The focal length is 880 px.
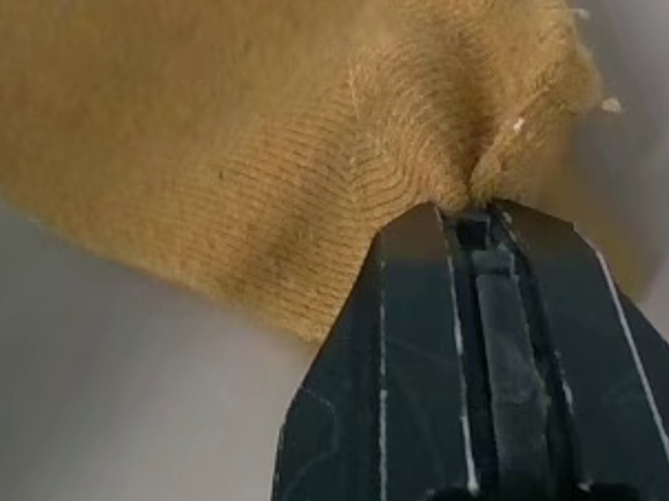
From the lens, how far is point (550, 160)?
9.4 cm

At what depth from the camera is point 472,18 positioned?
0.107m

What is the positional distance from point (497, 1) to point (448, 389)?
6.0cm

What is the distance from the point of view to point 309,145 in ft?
0.396

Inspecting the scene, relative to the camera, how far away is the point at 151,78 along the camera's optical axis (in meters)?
0.166

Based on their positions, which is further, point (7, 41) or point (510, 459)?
point (7, 41)

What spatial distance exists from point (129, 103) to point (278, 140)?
2.04 inches

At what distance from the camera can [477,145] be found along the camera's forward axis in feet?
0.317

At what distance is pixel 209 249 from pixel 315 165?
0.082ft

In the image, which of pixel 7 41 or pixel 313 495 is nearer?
pixel 313 495

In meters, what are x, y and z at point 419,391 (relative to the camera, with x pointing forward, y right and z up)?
(0.064, 0.006, -0.010)

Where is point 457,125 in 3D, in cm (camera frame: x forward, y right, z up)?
(9.8, 1.4, 1.4)

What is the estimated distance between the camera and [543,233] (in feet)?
0.260

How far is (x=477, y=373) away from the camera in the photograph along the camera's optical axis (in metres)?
0.066

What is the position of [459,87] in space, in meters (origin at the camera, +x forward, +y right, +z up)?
(0.102, 0.015, 0.019)

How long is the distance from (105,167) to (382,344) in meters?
0.108

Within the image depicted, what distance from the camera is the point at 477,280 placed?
0.243 ft

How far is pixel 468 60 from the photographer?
104 millimetres

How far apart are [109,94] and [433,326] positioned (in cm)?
12.1

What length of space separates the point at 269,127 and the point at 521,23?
0.147 ft
